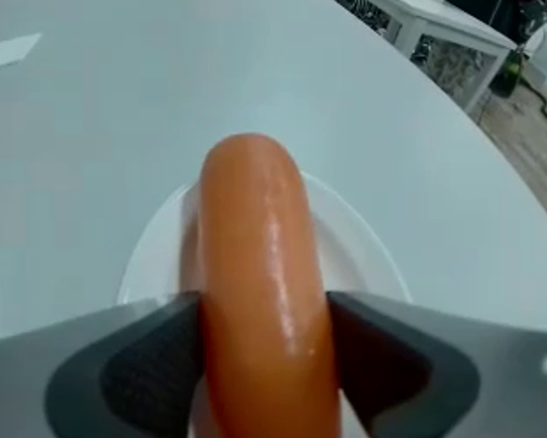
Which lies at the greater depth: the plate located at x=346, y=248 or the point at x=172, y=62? The point at x=172, y=62.
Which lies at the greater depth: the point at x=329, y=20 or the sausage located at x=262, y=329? The point at x=329, y=20.
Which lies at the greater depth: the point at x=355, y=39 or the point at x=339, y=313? The point at x=355, y=39.
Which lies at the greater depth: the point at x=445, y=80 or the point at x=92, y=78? The point at x=445, y=80.
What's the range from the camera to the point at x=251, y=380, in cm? Approx. 8.3 cm.
